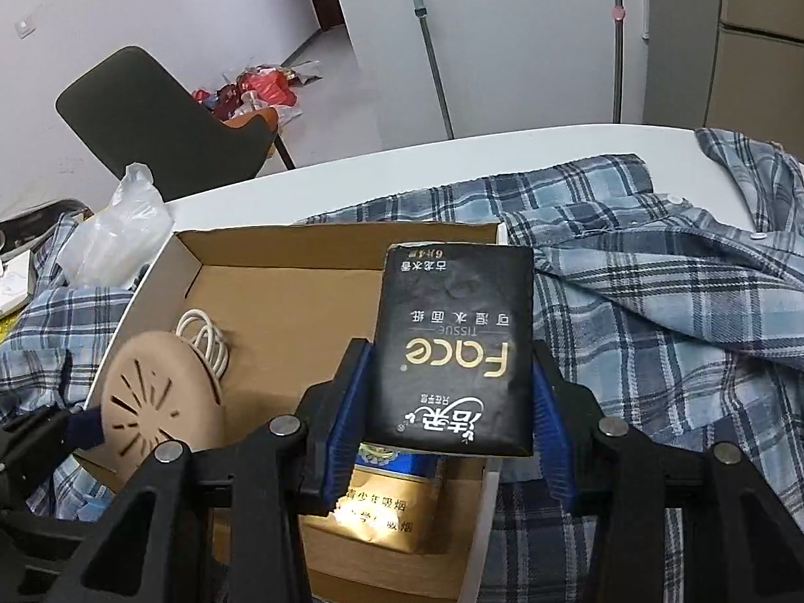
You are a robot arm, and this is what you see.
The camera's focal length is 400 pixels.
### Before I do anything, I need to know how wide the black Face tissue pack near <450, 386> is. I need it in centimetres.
4.4 centimetres

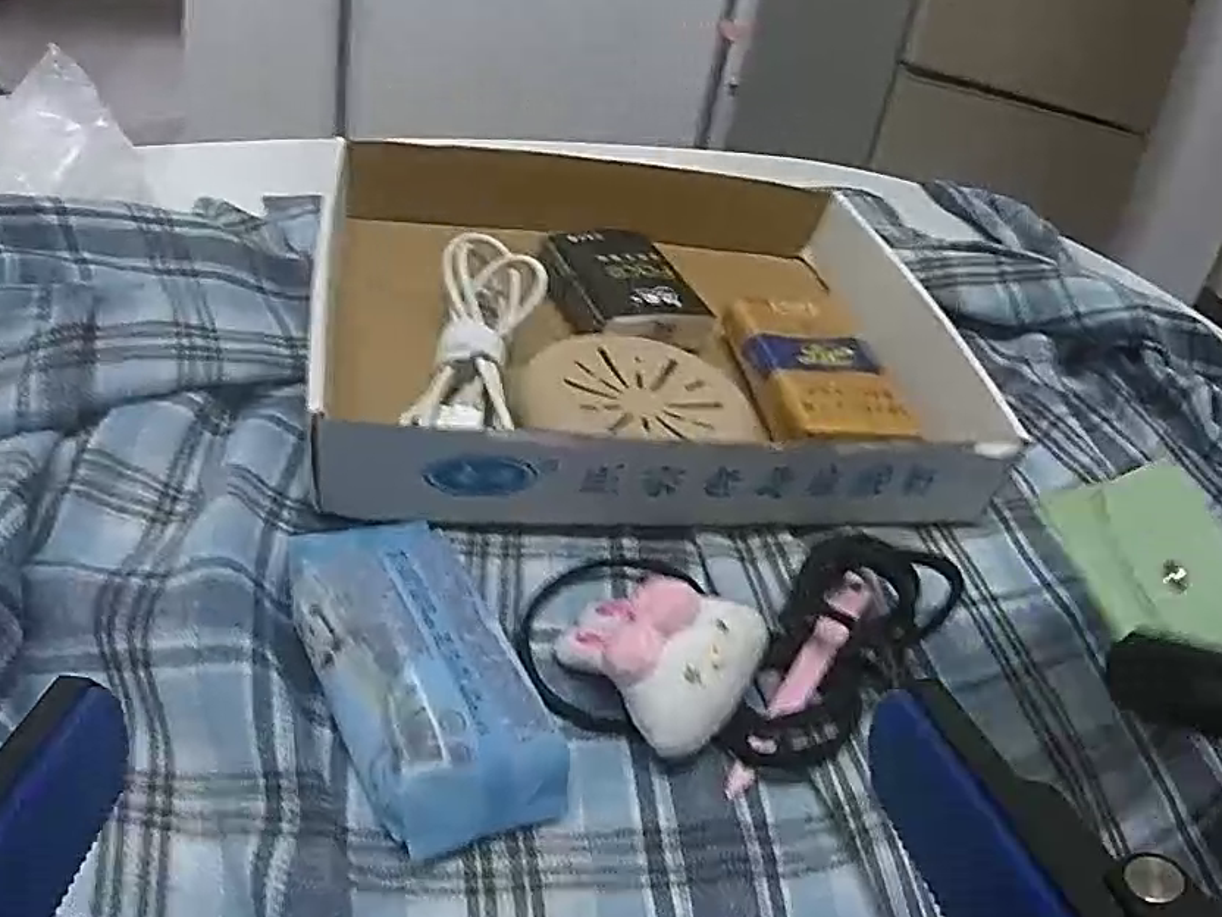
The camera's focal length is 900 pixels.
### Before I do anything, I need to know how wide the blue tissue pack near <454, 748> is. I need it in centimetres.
4.4 centimetres

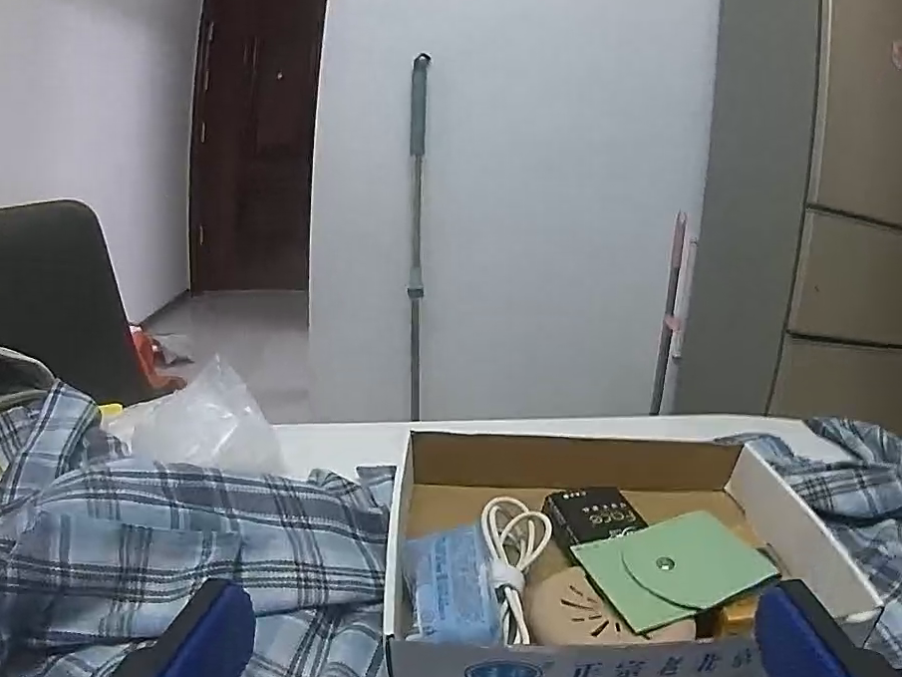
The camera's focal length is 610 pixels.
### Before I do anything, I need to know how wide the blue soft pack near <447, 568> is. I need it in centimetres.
3.5 centimetres

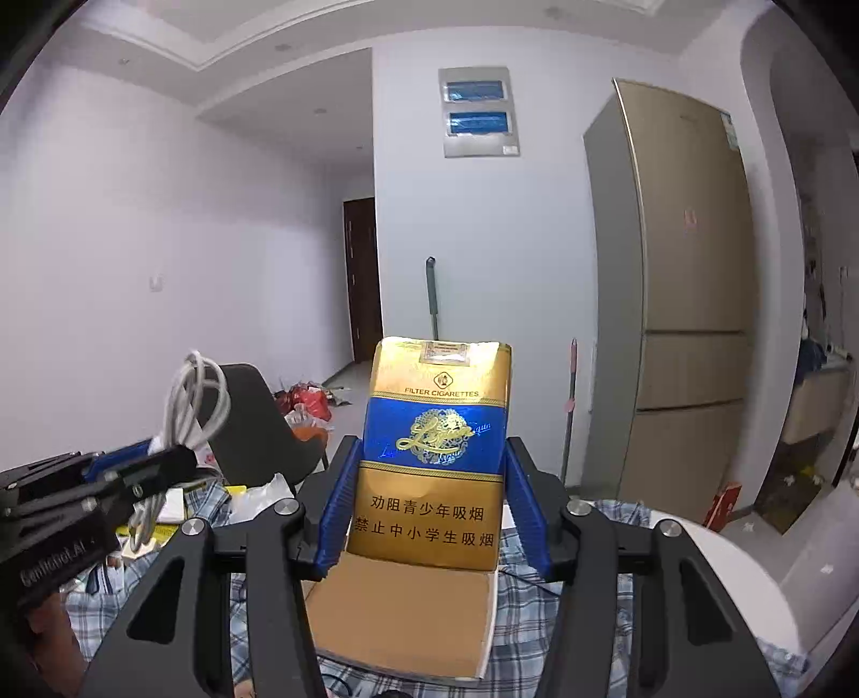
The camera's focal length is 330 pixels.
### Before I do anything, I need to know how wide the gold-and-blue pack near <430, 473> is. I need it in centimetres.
4.7 centimetres

